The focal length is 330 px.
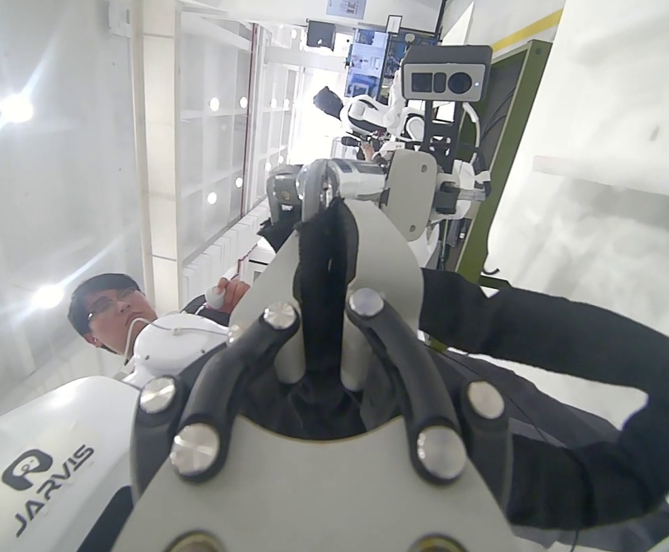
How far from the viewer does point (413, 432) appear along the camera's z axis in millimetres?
65

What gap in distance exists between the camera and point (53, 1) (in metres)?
2.35

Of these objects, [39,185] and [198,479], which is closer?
[198,479]

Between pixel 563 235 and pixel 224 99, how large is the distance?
5456 millimetres

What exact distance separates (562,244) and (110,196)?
177.99 inches

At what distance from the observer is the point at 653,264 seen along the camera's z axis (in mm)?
267

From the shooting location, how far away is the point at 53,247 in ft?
10.56

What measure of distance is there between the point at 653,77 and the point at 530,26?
267.3cm

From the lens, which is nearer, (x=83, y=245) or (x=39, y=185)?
(x=39, y=185)

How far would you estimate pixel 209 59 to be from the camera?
162.98 inches

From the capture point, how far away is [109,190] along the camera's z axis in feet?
11.91

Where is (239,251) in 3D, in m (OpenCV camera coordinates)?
(-1.637, -0.418, 5.608)

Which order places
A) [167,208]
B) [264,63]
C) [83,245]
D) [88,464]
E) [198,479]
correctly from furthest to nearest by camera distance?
[264,63] > [167,208] > [83,245] > [88,464] > [198,479]

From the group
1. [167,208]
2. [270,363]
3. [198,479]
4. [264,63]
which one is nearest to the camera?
[198,479]

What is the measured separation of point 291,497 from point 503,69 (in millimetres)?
942

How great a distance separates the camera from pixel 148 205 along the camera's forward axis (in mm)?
4140

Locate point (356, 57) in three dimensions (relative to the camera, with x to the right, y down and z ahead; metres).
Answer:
(0.335, -3.147, 4.313)

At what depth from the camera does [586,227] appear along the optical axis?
35.2 centimetres

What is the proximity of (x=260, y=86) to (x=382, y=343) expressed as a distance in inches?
243.99

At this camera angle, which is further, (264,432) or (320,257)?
(320,257)

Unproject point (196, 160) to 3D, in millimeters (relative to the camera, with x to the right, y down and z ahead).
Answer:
(-2016, -1672, 4499)

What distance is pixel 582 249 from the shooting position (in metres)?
0.36

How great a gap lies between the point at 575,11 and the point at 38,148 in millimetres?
4017
